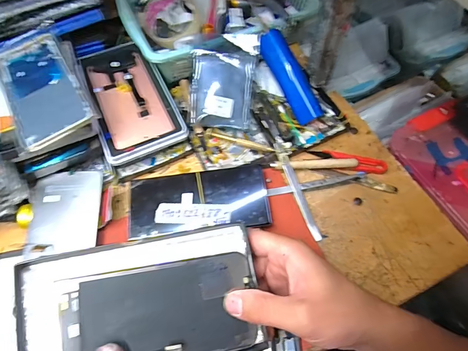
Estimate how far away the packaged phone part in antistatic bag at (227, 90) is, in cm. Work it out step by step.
Opposite edges: (223, 52), (223, 127)
Physical size ~ 10.1 cm
Apparent size = 127 - 52 = 75 px
Focal length ~ 320 px
Distance from the camera = focal length * physical size / apparent size = 320 * 10.1 / 75 = 43.1 cm
